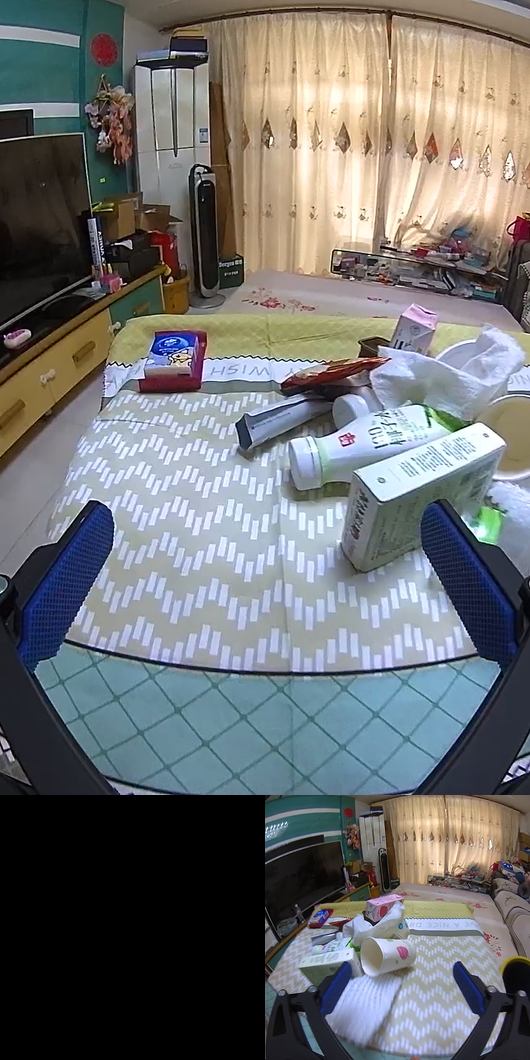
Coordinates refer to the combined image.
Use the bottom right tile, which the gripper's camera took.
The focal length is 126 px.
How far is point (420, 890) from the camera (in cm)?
212.6
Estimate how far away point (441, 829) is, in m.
1.896
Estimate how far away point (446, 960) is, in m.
0.253
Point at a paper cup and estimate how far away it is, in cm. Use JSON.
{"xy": [387, 956], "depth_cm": 17.9}
